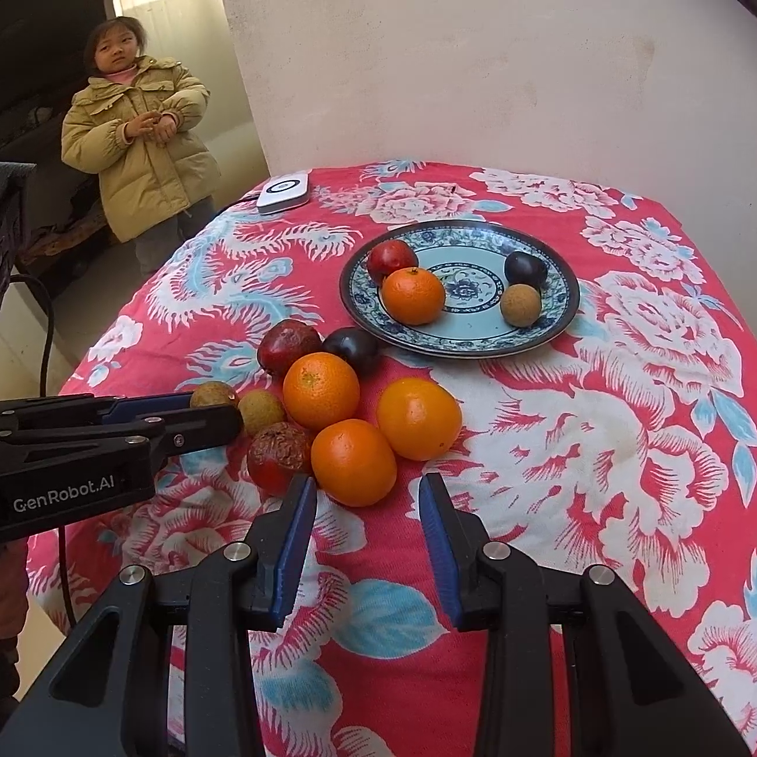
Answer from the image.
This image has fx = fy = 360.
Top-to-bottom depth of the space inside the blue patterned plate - 1.2 cm
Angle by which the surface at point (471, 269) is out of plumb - 89 deg
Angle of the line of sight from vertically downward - 41 deg
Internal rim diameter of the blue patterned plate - 14.0 cm
